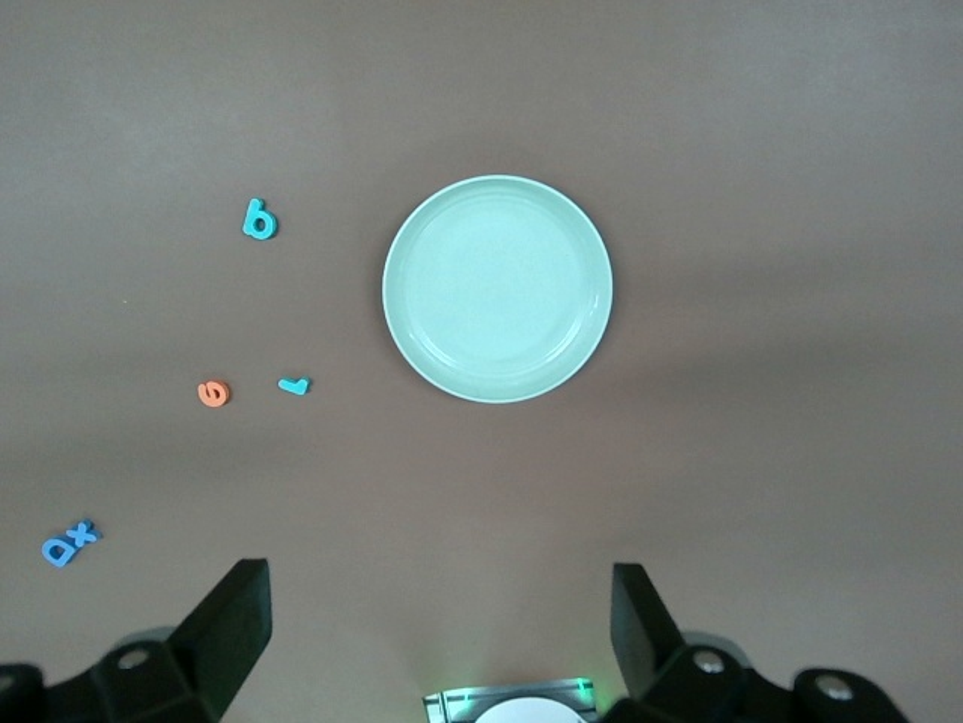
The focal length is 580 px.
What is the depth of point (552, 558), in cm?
61.3
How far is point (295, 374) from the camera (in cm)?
54.9
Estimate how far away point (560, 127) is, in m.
0.48
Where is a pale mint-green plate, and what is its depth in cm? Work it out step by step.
Pixel: (497, 289)
Edge pixels: (382, 289), (611, 289)
Size in pixels = 611 - 382 = 229 px
True size: about 19.8 cm
Depth = focal length * true size / size in pixels = 580 * 19.8 / 229 = 50.1 cm
